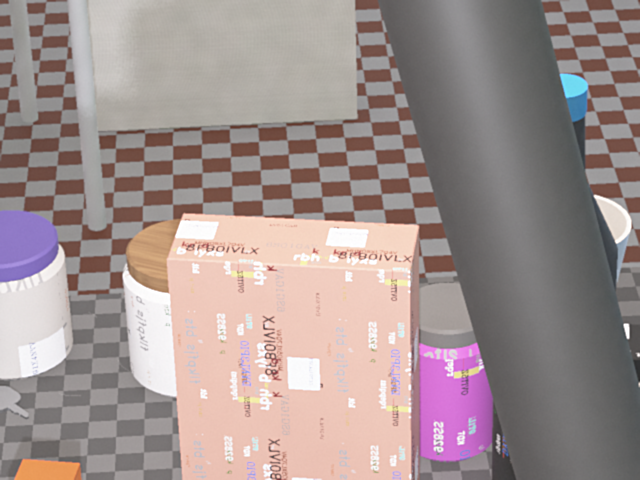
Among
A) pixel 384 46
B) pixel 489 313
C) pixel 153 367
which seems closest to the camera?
pixel 489 313

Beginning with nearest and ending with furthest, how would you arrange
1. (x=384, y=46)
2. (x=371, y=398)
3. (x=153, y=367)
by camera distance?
(x=371, y=398)
(x=153, y=367)
(x=384, y=46)

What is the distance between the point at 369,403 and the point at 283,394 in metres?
0.054

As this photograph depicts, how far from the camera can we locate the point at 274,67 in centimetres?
374.8

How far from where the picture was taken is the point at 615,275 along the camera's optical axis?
1.415 metres

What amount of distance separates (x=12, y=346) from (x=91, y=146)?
6.088ft

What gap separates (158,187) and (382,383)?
2253mm

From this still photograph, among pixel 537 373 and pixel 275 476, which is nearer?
pixel 537 373

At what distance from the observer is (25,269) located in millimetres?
1591

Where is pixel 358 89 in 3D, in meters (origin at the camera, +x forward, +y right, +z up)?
(3.903, 0.066, 0.257)

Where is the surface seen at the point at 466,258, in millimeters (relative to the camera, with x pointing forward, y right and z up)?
(1064, 68, -9)

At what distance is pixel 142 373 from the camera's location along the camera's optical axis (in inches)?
63.49

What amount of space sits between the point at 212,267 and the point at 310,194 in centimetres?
222.6

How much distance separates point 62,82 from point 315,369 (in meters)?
2.600

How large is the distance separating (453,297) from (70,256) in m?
2.009

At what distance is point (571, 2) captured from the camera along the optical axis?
4.167 m

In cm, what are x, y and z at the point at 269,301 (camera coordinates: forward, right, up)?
(139.2, -3.1, -3.8)

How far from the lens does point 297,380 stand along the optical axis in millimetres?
1421

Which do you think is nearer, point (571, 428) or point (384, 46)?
point (571, 428)

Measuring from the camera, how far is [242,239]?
4.601ft

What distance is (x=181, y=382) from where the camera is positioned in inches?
56.46

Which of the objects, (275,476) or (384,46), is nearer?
(275,476)

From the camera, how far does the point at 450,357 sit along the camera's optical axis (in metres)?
1.491
